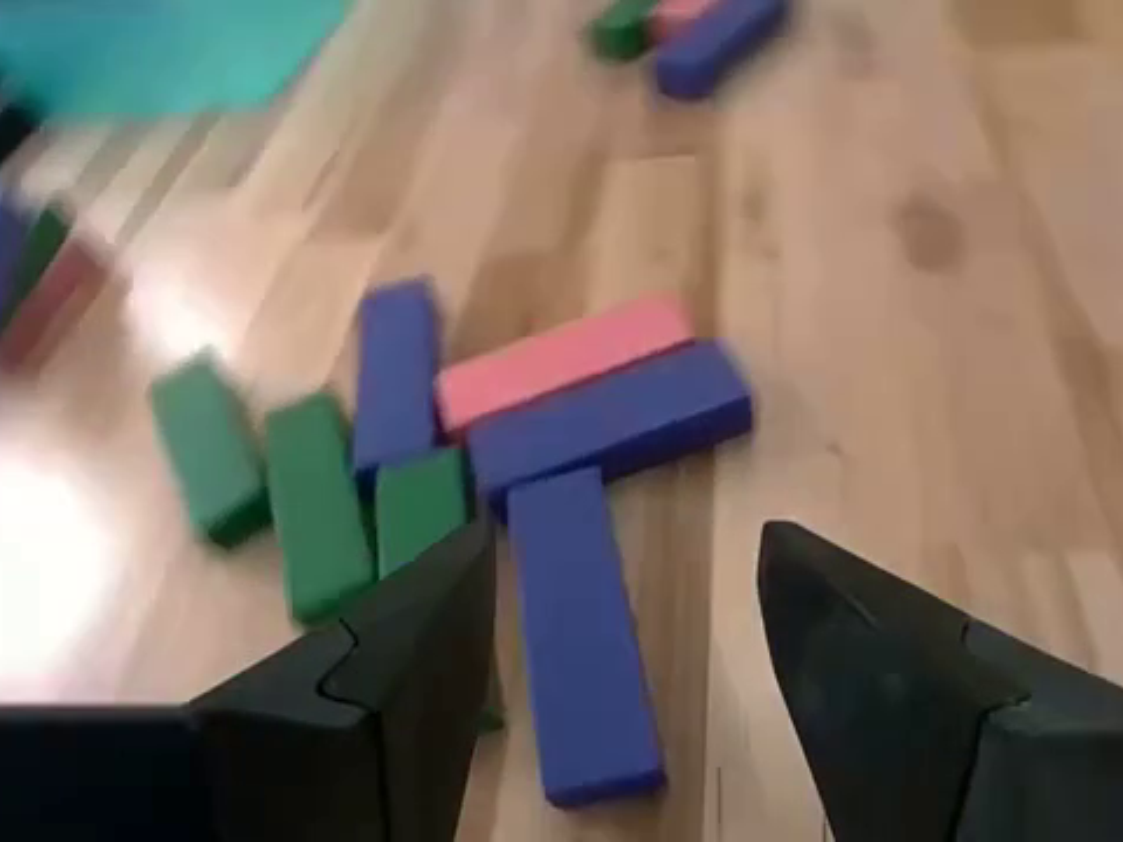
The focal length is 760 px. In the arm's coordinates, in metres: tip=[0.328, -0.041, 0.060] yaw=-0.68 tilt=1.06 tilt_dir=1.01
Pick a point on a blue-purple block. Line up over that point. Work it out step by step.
Blue-purple block: at (581, 620)
Going straight down, the gripper lands at: (686, 727)
Offset right in the picture ≈ -0.021 m
Offset up in the picture ≈ 0.021 m
Picture right, in the arm's axes = (cos(yaw), sin(yaw)) = (cos(-0.68), sin(-0.68)) = (0.778, -0.629)
Picture up, in the arm's axes = (-sin(yaw), cos(yaw)) = (0.629, 0.778)
Move = offset right × picture right + offset up × picture up = -0.021 × (0.778, -0.629) + 0.021 × (0.629, 0.778) = (-0.003, 0.030) m
New position = tip + move = (0.328, -0.041) + (-0.003, 0.030) = (0.325, -0.011) m
Length of the move = √((-0.003)² + 0.030²) = 0.030 m
Lined up to begin with (within 0.02 m)? 0.030 ≥ 0.02, so no
